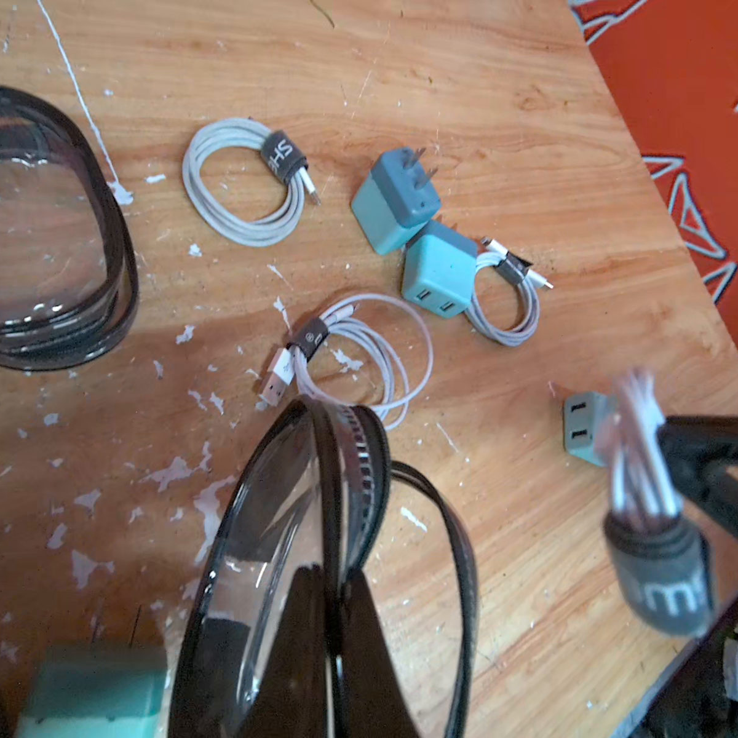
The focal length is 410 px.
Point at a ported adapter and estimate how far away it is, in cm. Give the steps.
Position in the image: (438, 275)
Edges: (422, 307), (458, 233)
Span in pixels = √((458 - 422)² + (307 - 233)²) = 82 px
Real span ≈ 5.0 cm
Distance = focal length × real span / span in pixels = 410 × 5.0 / 82 = 25.0 cm
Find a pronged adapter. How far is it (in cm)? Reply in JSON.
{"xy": [393, 198], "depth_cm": 23.8}
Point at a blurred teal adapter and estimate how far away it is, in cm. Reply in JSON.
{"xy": [100, 690], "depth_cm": 13.5}
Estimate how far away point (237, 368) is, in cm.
20.9
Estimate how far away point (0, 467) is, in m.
0.16
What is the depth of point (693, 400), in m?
0.37
